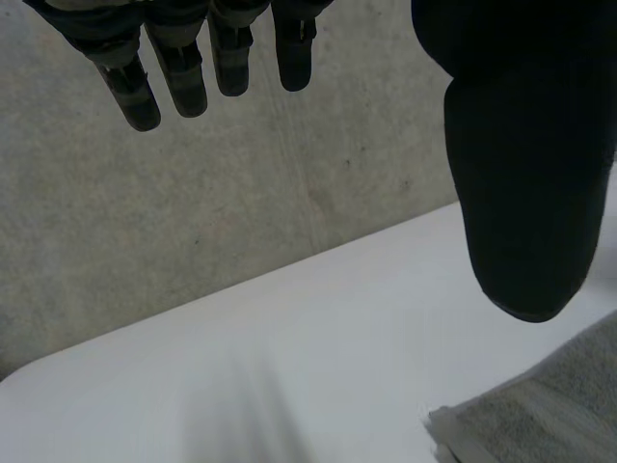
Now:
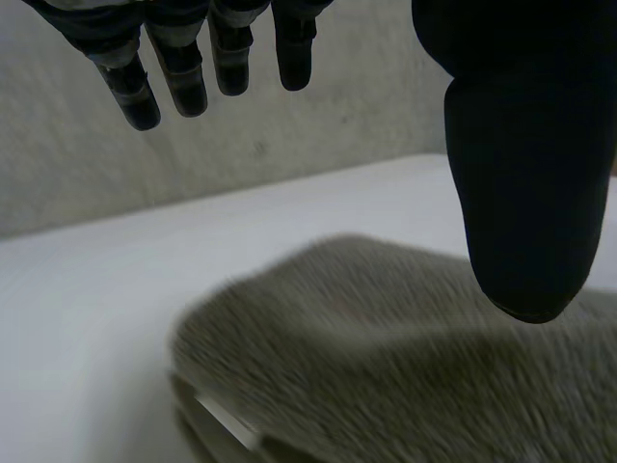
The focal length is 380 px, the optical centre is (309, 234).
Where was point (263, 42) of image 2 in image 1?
[402, 89]
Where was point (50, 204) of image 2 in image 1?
[242, 259]
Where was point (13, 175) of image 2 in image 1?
[216, 240]
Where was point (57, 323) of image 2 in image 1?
[304, 377]
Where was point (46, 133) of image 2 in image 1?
[237, 203]
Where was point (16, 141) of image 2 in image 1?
[218, 213]
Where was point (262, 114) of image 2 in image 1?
[405, 154]
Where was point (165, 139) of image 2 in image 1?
[325, 192]
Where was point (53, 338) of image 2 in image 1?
[309, 391]
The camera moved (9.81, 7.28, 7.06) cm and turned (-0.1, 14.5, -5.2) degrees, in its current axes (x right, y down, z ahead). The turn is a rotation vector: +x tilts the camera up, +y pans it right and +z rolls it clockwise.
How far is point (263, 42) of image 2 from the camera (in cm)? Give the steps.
Match in image 1: (402, 89)
Lens distortion: small
With the camera's turn undone = (402, 89) rotated by (0.1, -14.5, 5.2) degrees = (316, 97)
Disparity in y = 97 - 42 = 55 px
Pixels from centre = 97 - 234 = -137 px
Depth = (focal length * move down - pixels from centre * move ahead) / disparity = (380 * 7.28 - (-137) * 7.06) / 55 = (2766.4 - (-967.22)) / 55 = 3733.62 / 55 = 67.9 cm
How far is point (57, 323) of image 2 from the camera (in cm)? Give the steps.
Match in image 1: (304, 377)
Lens distortion: small
With the camera's turn undone = (304, 377) rotated by (0.1, -14.5, 5.2) degrees = (192, 376)
Disparity in x = 192 - 57 = 135 px
Pixels from centre = 192 - 309 = -117 px
Depth = (focal length * move right - pixels from centre * move ahead) / disparity = (380 * 9.81 - (-117) * 7.06) / 135 = (3727.8 - (-826.02)) / 135 = 4553.82 / 135 = 33.7 cm
